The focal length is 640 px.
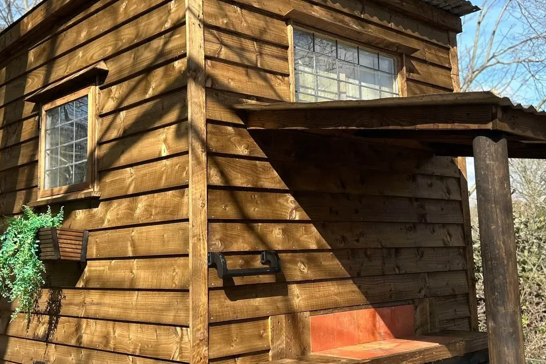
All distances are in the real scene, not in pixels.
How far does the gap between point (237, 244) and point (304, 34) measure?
161cm

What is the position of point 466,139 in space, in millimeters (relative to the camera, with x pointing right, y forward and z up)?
(1170, 3823, 257)

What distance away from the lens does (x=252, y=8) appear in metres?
4.06

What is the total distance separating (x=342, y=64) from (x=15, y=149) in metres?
2.86

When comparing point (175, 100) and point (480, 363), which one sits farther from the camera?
point (480, 363)

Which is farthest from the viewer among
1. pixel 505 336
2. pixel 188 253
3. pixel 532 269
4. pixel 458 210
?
pixel 532 269

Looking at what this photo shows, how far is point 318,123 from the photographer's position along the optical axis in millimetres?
3602

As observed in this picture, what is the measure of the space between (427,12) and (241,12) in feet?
6.72

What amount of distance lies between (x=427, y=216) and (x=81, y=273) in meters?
2.62

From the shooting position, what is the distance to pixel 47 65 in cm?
515

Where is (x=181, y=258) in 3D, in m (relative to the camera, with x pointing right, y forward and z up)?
(-0.51, 3.58, -0.42)

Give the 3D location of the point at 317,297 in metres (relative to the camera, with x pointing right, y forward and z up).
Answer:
(0.28, 4.10, -0.73)

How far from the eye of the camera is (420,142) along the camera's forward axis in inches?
184

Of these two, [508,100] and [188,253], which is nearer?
[508,100]

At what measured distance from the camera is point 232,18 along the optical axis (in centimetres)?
393

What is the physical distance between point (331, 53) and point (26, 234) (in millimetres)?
2552

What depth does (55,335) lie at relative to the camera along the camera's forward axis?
187 inches

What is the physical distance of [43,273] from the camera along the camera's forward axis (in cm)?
490

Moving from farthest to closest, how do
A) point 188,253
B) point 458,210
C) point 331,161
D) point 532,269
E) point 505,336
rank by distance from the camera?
point 532,269 > point 458,210 > point 331,161 > point 188,253 > point 505,336

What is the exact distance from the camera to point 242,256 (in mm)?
3722

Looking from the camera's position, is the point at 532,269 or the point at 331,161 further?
the point at 532,269

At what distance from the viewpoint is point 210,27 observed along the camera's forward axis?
3.80 meters

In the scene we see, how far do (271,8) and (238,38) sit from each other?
38 cm
